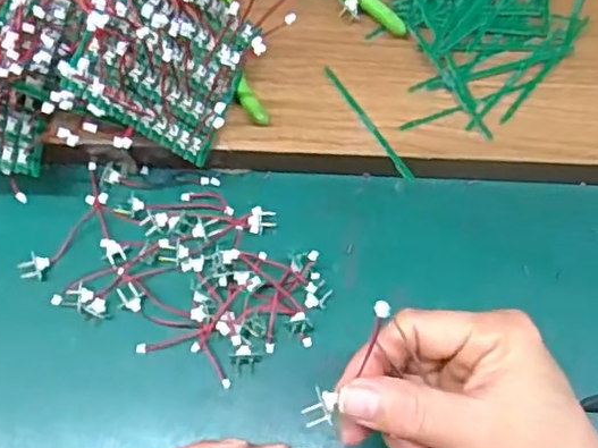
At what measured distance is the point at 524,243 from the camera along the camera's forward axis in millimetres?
383

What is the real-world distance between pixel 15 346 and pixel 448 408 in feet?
0.816

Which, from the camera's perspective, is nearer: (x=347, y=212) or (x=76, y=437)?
(x=76, y=437)

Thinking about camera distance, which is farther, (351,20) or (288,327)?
(351,20)

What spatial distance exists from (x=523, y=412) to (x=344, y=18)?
0.261 meters

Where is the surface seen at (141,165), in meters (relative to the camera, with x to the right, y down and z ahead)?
(-0.091, -0.034, 0.420)

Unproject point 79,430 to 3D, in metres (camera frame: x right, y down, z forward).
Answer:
(-0.113, 0.108, 0.368)

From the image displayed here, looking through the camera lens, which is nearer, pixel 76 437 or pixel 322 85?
pixel 76 437

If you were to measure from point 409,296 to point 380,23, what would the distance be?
162mm

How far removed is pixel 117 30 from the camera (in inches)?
14.14

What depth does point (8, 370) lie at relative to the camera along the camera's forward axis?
38.4cm

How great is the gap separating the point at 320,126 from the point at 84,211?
0.145 m

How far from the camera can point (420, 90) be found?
40.1cm

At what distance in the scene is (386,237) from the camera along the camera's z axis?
0.396 metres

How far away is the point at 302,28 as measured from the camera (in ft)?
1.383

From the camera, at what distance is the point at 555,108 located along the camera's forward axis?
0.389 metres

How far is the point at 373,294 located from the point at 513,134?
11.9 centimetres

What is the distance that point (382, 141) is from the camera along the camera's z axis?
0.388 metres

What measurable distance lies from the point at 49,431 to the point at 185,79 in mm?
197

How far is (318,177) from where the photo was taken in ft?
1.352

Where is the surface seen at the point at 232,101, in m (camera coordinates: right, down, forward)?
(-0.037, -0.069, 0.401)
